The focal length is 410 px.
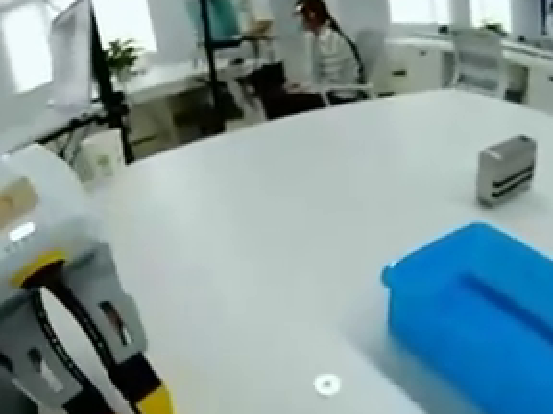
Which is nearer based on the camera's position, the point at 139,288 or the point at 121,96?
the point at 139,288

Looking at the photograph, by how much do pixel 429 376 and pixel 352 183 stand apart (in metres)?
0.319

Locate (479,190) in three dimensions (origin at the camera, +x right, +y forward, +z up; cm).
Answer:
(24.0, 44.4, 2.9)

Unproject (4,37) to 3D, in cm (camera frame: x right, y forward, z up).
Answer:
(-269.2, 325.2, 193.1)

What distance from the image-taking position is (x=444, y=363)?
22.8 centimetres

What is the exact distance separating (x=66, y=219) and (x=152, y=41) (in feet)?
14.929

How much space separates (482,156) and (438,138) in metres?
0.259

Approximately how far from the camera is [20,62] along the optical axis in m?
3.435

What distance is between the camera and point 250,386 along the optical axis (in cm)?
24.8

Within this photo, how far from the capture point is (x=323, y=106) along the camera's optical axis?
2270mm

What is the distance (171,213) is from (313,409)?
1.113 feet

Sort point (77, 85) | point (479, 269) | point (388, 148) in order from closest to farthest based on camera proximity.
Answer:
point (479, 269)
point (388, 148)
point (77, 85)

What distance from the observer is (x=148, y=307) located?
337mm

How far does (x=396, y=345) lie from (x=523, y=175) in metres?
0.327

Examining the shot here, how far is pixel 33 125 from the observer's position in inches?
30.94

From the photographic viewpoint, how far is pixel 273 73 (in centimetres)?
257.8

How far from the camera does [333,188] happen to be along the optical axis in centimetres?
51.3

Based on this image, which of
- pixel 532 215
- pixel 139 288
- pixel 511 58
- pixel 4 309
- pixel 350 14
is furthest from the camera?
pixel 350 14

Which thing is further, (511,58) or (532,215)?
(511,58)

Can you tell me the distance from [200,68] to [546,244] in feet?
7.251

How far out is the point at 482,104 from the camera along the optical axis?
922mm

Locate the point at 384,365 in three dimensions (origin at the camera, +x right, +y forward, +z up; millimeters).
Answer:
(75, 252, -104)

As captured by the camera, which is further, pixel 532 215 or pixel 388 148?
pixel 388 148
